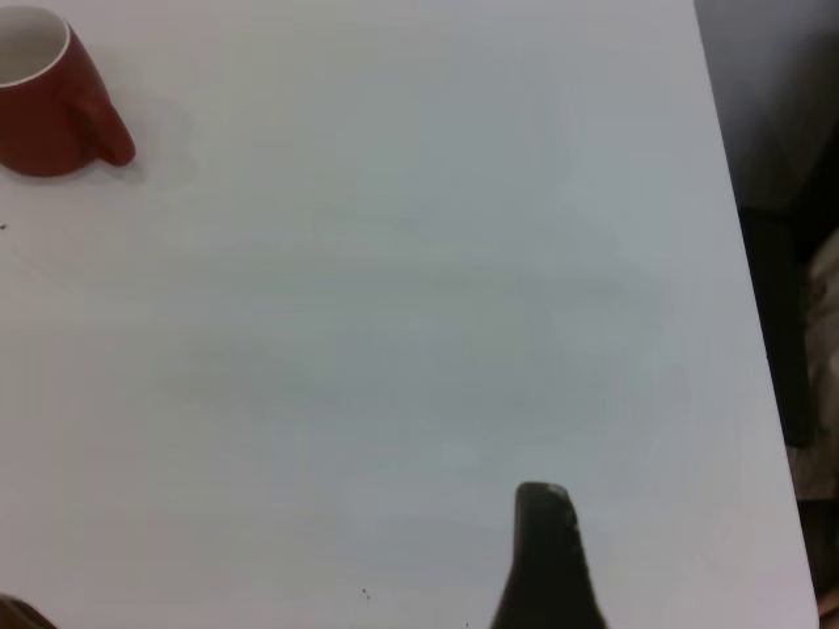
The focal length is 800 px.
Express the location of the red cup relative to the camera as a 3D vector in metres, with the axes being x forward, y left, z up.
(0.527, 0.231, 0.133)
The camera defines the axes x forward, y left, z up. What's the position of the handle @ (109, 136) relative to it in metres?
(0.544, 0.205, 0.125)
